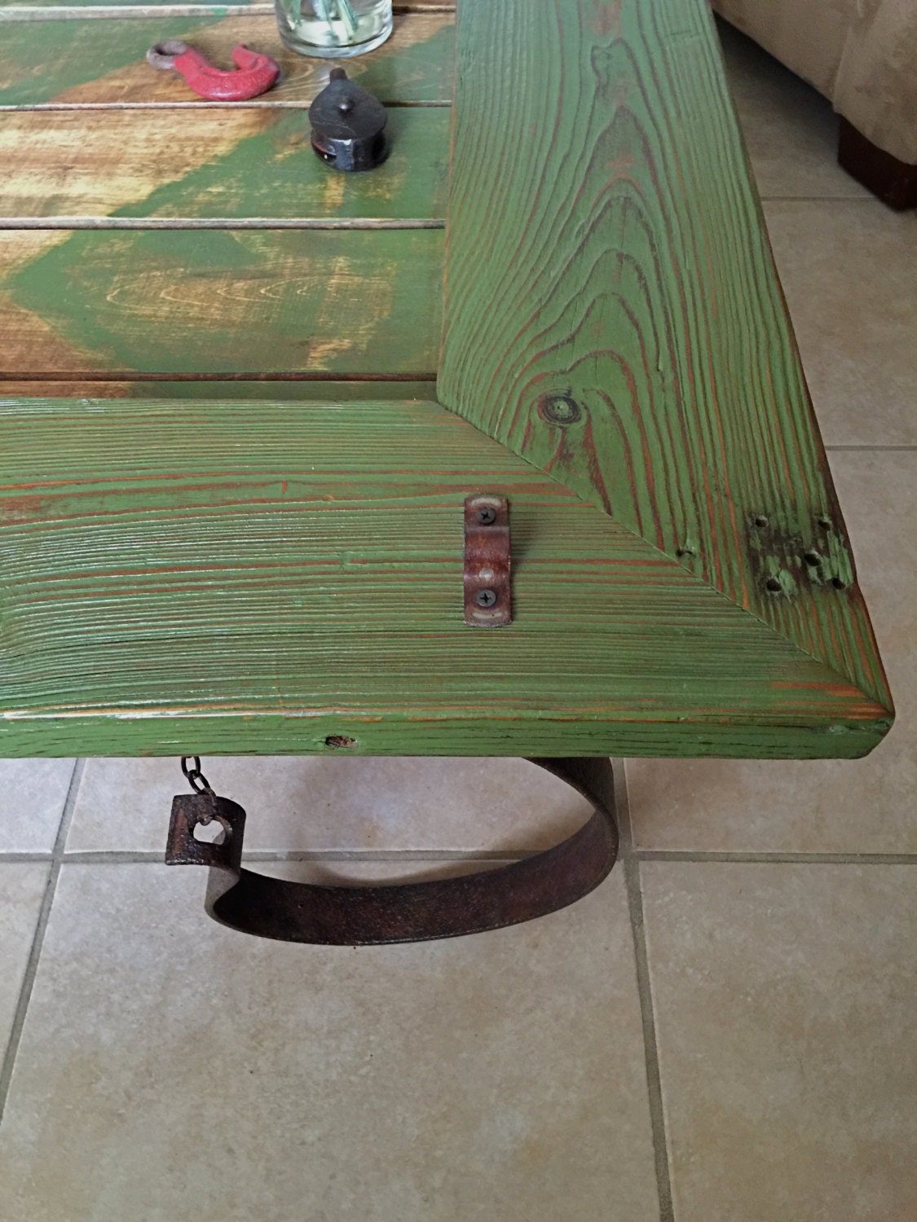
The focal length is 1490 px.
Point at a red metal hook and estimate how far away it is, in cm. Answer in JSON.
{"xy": [213, 77], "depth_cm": 109.8}
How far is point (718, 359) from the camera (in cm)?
87.1
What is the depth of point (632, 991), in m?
1.15
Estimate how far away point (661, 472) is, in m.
0.82
